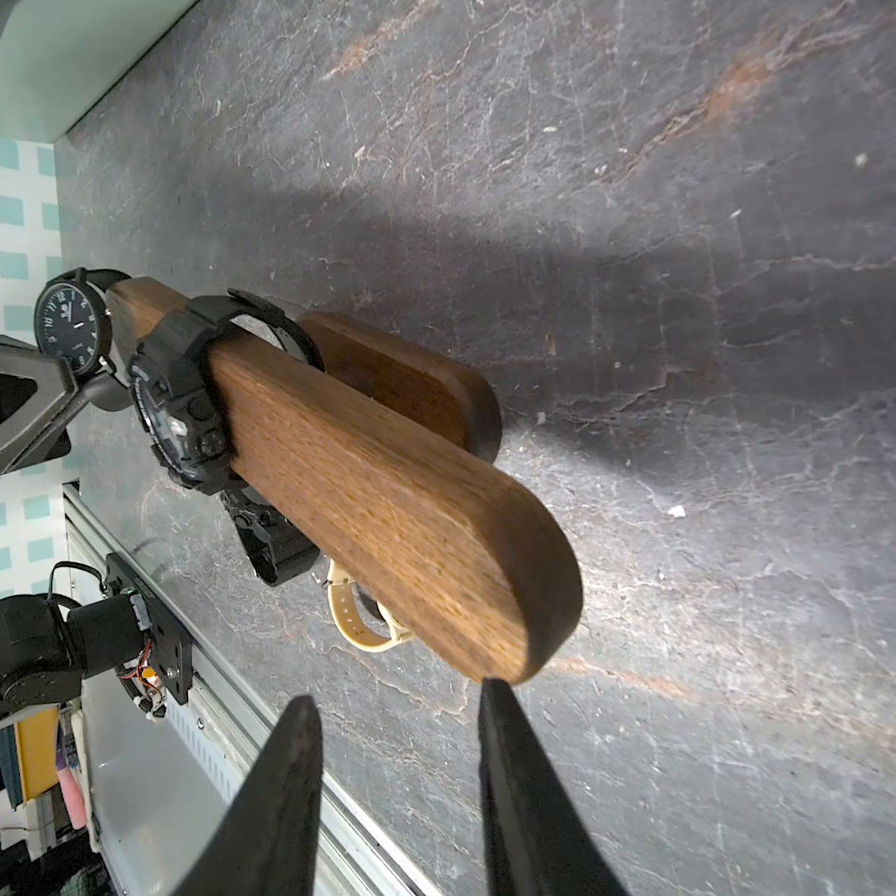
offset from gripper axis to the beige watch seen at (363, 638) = Left 15 millimeters / down 108 millimeters
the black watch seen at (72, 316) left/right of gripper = Left
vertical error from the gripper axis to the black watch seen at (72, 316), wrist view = Up 32 millimeters
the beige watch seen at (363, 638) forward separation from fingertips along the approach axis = 128 millimeters
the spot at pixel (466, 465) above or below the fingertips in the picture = Above
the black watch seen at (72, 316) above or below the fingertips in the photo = Above
